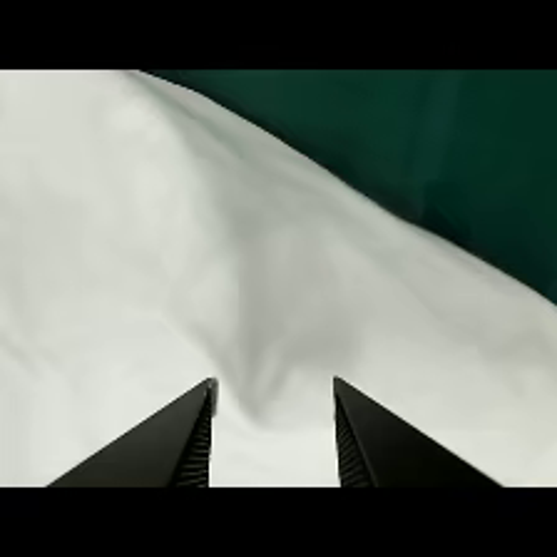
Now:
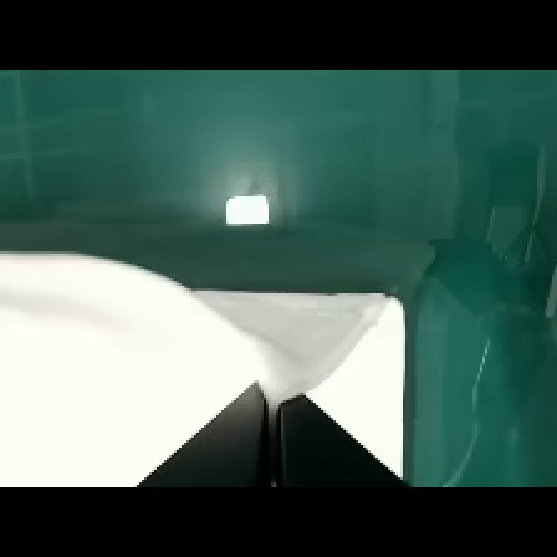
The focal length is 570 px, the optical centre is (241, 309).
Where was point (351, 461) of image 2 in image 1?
on the gripper
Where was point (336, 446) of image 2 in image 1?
on the gripper
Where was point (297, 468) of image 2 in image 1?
on the gripper
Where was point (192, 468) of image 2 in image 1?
on the gripper
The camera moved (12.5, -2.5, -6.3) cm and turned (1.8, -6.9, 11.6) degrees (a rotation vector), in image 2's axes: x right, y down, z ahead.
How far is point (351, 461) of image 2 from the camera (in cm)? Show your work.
Match in image 1: it moves with the camera, so can't triangulate
Depth by eye ≈ 11.5 cm
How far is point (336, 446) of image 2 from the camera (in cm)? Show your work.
Match in image 1: it moves with the camera, so can't triangulate
Depth by eye ≈ 12.1 cm
